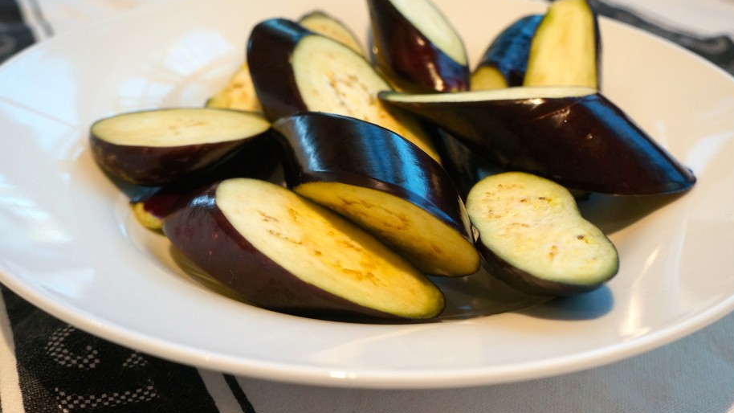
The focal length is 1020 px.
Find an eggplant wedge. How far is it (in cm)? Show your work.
Position in the image: (555, 136)
Endpoints: (382, 94), (693, 175)
Apparent size = sqrt((693 - 382)^2 + (175 - 94)^2) = 321 px
Real size: about 10.0 cm
Distance from the camera = focal length * real size / apparent size = 1020 * 10.0 / 321 = 31.8 cm
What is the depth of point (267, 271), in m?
0.27
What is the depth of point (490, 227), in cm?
28.9
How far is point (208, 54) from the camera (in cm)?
41.6
